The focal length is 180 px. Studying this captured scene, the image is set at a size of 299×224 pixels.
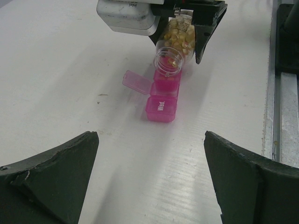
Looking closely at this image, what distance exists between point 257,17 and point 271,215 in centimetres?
41.2

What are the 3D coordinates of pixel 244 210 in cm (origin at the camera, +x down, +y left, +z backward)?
(4.5, -4.4, -8.5)

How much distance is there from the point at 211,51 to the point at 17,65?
0.374m

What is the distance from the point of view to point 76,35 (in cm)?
39.7

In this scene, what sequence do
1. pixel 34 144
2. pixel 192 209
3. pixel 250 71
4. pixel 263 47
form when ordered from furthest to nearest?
pixel 263 47
pixel 250 71
pixel 34 144
pixel 192 209

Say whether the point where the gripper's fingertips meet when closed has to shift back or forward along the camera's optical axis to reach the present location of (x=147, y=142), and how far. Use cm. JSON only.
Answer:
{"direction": "forward", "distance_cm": 8.7}

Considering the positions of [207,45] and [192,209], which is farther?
[207,45]

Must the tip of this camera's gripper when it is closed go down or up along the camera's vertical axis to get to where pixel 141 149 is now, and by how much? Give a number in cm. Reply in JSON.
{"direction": "down", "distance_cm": 2.7}

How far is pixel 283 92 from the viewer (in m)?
0.261

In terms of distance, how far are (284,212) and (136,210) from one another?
0.524ft

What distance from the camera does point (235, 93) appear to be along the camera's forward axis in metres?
0.265

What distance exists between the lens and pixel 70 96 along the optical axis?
0.973ft

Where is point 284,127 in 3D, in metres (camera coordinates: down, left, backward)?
(0.018, -0.172, -0.231)

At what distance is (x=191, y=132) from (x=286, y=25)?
0.867ft

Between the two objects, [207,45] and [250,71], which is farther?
[207,45]

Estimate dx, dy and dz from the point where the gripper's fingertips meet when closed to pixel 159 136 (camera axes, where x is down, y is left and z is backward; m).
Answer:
(0.012, -0.013, -0.090)

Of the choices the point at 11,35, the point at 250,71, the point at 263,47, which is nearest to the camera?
the point at 250,71

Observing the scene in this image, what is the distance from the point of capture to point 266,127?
0.761 feet

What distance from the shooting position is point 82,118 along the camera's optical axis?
0.269 m

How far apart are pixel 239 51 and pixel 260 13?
0.429ft

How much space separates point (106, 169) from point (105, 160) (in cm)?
1.1

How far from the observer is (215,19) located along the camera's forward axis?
158 millimetres

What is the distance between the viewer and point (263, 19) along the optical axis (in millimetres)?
358

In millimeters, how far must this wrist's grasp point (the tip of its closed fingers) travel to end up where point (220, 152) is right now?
57

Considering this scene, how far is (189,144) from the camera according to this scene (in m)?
0.229

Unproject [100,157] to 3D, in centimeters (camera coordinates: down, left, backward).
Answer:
(5.6, 6.2, -23.1)

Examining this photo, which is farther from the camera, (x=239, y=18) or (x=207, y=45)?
(x=239, y=18)
